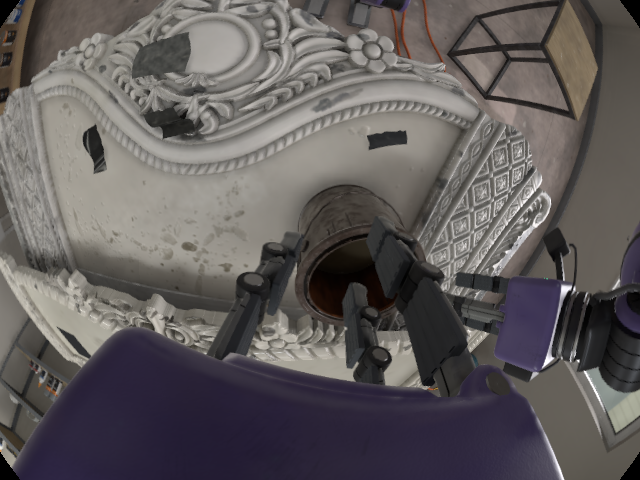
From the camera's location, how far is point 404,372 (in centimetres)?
69.9

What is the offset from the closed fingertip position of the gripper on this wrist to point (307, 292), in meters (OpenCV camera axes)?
(-0.024, 0.058, 0.183)

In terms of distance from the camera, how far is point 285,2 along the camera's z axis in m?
0.215

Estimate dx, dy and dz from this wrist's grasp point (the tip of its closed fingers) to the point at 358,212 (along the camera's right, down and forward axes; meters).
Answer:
(0.048, -0.056, 0.171)

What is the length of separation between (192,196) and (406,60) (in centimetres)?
45.8

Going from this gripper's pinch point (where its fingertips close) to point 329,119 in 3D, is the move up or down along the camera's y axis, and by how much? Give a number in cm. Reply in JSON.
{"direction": "up", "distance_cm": 21.3}

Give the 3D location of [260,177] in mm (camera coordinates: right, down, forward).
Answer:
(-107, -112, 396)

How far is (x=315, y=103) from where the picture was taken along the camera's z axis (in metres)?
0.319

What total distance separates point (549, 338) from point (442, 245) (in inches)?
16.24

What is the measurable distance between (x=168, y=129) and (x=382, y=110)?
1.198ft

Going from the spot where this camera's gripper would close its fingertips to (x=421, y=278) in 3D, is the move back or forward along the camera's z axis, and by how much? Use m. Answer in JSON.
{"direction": "back", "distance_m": 0.063}

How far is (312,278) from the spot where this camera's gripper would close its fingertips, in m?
0.292

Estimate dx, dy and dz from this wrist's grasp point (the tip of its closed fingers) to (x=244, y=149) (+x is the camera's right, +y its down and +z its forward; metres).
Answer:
(-0.130, -0.168, 0.203)

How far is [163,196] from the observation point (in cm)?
38.8

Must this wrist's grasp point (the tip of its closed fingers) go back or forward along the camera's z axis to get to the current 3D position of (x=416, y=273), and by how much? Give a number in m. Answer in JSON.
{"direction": "back", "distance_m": 0.061}

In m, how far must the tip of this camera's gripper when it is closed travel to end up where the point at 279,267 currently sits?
0.042

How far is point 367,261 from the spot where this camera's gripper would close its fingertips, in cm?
34.5

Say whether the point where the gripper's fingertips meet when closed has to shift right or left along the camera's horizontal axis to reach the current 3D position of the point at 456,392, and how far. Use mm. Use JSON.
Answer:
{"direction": "right", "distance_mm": 27}

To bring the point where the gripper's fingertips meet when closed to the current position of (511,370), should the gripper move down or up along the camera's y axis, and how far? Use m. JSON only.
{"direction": "down", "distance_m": 0.111}

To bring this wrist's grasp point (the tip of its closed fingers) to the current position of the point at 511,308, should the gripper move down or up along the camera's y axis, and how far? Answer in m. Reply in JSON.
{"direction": "down", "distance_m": 0.042}
